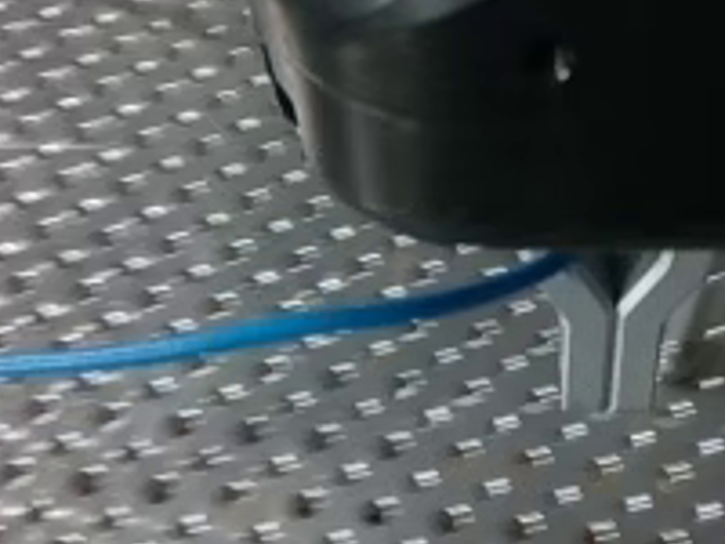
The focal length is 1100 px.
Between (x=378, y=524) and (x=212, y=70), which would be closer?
(x=378, y=524)

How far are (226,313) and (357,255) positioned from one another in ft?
0.143

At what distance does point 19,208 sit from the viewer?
0.373m

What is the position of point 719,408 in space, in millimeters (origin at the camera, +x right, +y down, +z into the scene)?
(104, 40, 311)

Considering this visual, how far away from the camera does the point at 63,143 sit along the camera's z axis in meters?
0.384

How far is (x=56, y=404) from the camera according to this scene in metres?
0.332

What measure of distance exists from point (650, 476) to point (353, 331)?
97mm

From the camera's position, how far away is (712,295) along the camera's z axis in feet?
1.091

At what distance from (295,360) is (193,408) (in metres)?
0.032

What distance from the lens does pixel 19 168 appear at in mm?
382

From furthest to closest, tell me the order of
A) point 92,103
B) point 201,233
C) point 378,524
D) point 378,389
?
1. point 92,103
2. point 201,233
3. point 378,389
4. point 378,524

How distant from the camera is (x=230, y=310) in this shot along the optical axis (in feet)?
1.125

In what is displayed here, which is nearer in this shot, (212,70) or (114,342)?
(114,342)

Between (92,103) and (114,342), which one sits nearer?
(114,342)

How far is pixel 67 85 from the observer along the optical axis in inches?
15.68

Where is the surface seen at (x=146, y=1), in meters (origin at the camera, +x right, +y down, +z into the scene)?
(-0.077, -0.098, 0.420)

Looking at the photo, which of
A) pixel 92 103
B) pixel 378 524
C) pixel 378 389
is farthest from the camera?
pixel 92 103

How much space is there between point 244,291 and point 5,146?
100 millimetres

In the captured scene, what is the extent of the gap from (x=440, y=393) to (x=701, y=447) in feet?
0.254

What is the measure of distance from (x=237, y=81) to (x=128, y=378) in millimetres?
118

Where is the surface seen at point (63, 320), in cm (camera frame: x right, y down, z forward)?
(-8.8, 1.5, 34.5)

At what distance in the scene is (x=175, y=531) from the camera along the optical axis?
0.305 meters

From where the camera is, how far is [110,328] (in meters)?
0.345
